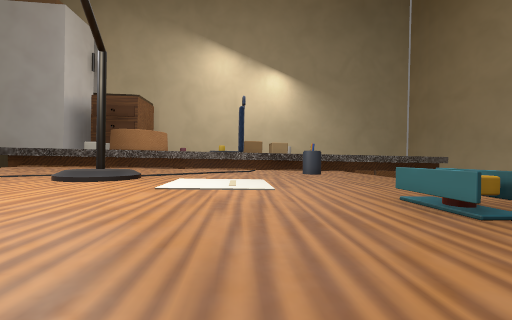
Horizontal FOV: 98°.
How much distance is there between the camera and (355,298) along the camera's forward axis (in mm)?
132

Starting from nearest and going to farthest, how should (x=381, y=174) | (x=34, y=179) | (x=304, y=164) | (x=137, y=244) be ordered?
(x=137, y=244) → (x=34, y=179) → (x=304, y=164) → (x=381, y=174)

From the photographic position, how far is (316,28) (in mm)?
3276

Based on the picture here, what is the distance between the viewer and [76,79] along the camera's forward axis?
2629mm

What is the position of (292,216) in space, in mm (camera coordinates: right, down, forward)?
(52, 80, 317)

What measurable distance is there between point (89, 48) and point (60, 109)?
954mm

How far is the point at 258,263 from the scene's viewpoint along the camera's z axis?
0.568ft

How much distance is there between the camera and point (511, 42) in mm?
2208

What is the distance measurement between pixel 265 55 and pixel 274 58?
0.445 ft

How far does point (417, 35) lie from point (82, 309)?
4.547 m

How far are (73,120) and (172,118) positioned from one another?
1088mm

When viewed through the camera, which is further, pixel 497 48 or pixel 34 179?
pixel 497 48

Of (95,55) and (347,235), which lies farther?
(95,55)

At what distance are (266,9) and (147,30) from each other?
5.518ft

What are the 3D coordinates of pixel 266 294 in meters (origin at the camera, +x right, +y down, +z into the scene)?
(0.006, 0.080, 0.134)

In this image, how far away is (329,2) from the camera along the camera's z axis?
3.290 m

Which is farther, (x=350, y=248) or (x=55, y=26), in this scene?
(x=55, y=26)

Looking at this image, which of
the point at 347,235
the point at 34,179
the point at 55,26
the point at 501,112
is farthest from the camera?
the point at 55,26

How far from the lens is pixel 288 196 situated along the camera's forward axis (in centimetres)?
48.7

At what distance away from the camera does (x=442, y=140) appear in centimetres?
292.8

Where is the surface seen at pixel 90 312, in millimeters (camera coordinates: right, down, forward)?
(-85, 78, 116)

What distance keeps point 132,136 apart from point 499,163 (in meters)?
3.600

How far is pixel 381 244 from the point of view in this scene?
0.218 metres
